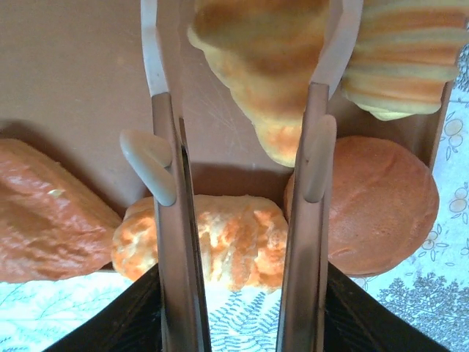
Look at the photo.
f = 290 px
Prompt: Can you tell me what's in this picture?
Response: A gripper's two fingers reach over several bread-like items on a brown surface, with a pale patterned cloth around its edges.

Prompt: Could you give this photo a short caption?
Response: A gripper hovering over an assortment of breads.

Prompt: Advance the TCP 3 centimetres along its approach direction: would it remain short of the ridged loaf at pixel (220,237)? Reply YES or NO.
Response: YES

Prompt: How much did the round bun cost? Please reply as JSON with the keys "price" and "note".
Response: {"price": null, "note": "The photo doesn't show what the bun cost, so I can't tell."}

